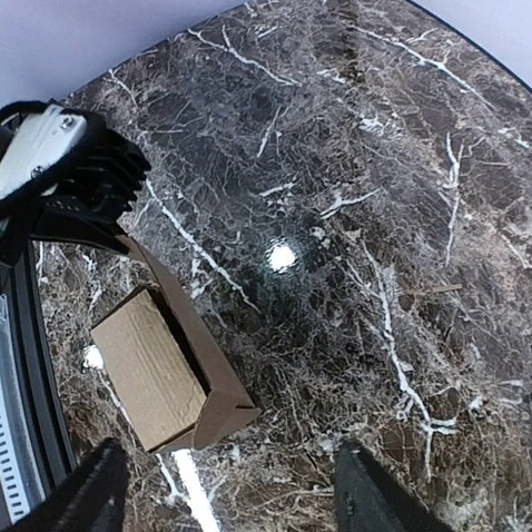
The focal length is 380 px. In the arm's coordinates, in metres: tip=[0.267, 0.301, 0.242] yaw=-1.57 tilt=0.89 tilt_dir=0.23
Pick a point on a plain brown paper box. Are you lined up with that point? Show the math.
Plain brown paper box: at (230, 410)
Where the gripper would land if lowered vertically: (308, 433)
Offset right in the picture ≈ -0.053 m
Offset up in the picture ≈ 0.020 m
Picture right, in the arm's axes = (cos(yaw), sin(yaw)) = (cos(-1.57), sin(-1.57)) = (0.001, -1.000)
Picture up, in the arm's axes = (-sin(yaw), cos(yaw)) = (1.000, 0.001)
Move = offset right × picture right + offset up × picture up = -0.053 × (0.001, -1.000) + 0.020 × (1.000, 0.001) = (0.020, 0.053) m
New position = tip + move = (0.267, 0.301) + (0.020, 0.053) = (0.287, 0.354) m
Distance to move = √(0.020² + 0.053²) = 0.057 m
Lined up (within 0.02 m)? 0.057 ≥ 0.02, so no
